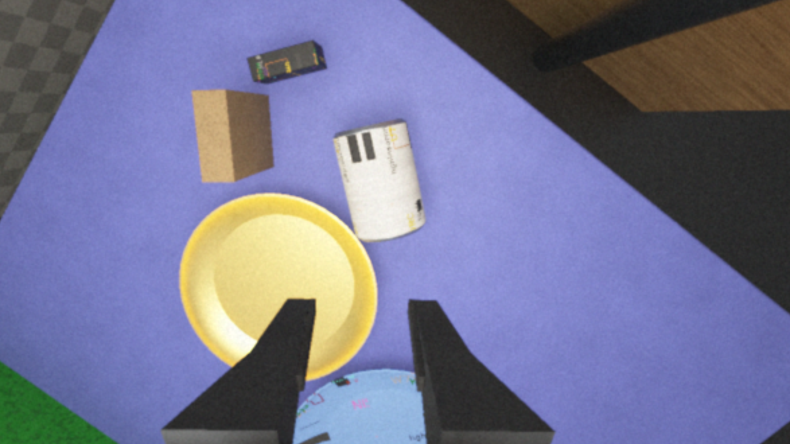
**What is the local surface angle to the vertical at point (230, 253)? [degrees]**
90°

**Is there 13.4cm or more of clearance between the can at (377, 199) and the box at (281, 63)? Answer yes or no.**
No

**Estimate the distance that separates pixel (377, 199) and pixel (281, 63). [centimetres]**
16.1cm

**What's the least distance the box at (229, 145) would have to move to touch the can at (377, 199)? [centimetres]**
7.6cm

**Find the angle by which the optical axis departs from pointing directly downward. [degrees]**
15°

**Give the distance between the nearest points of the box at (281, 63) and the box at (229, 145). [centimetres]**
1.1cm

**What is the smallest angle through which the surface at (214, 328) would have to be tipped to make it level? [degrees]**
40°

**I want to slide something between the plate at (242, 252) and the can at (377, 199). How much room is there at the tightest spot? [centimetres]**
0.5cm

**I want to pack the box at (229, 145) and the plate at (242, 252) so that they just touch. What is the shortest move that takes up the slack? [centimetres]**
2.5cm

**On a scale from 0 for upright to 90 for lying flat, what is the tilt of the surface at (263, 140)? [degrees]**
0°

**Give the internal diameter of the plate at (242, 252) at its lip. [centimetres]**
22.2cm

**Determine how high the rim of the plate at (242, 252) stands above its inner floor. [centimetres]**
2.4cm

